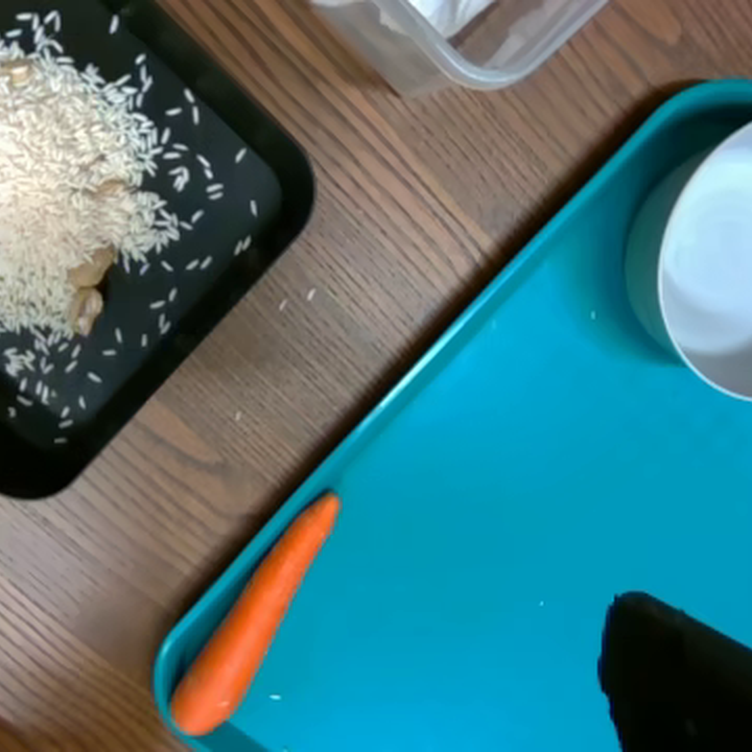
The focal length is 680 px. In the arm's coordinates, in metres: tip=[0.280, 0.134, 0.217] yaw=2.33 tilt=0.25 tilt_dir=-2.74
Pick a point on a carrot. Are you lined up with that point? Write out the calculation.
Carrot: pixel (212, 688)
Spot straight below the gripper: (235, 343)
Error right in the image ≈ -0.012 m
Error up in the image ≈ -0.161 m
Image right, in the arm's axes = (cos(yaw), sin(yaw)) = (cos(2.33), sin(2.33)) = (-0.688, 0.725)
Image up, in the arm's axes = (-sin(yaw), cos(yaw)) = (-0.725, -0.688)
Move = error right × image right + error up × image up = -0.012 × (-0.688, 0.725) + (-0.161) × (-0.725, -0.688) = (0.125, 0.102) m
Target = tip + move = (0.280, 0.134) + (0.125, 0.102) = (0.405, 0.236) m
Distance to move = √(0.125² + 0.102²) = 0.161 m
Lined up (within 0.02 m)? 0.161 ≥ 0.02, so no
